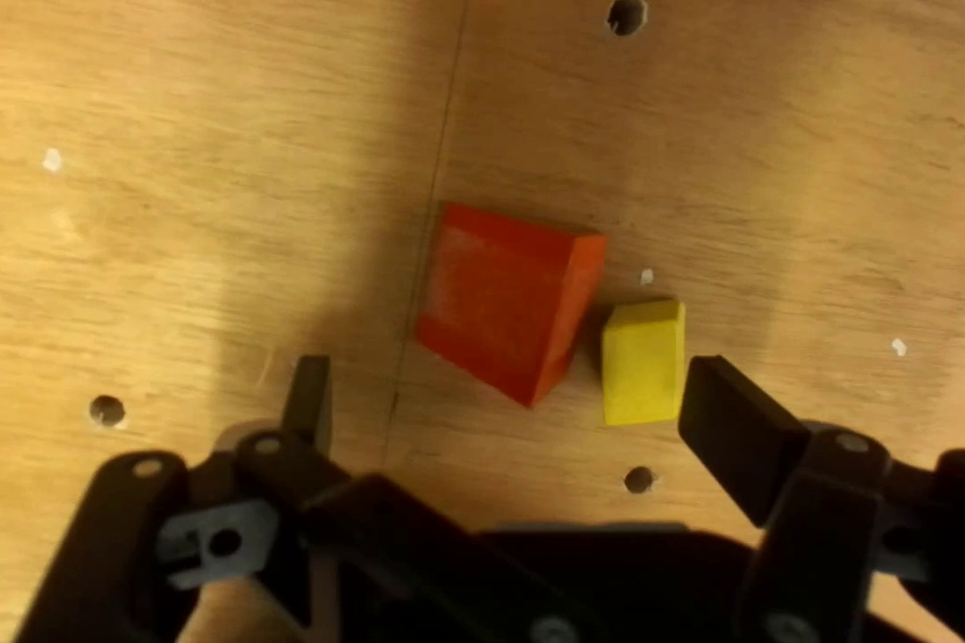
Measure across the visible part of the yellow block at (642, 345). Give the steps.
Actual span ≈ 3.3 cm
Endpoints: (642, 302), (644, 424)
Apparent span = √((644 − 642)² + (424 − 302)²) = 122 px
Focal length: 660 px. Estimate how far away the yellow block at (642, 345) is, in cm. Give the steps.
Depth = focal length × actual span / apparent span = 660 × 3.3 / 122 = 17.9 cm
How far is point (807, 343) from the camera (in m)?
0.194
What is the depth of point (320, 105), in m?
0.167
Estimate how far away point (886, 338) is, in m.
0.195
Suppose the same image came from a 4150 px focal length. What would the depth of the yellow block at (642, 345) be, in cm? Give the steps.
Depth = focal length × actual span / apparent span = 4150 × 3.3 / 122 = 112.3 cm
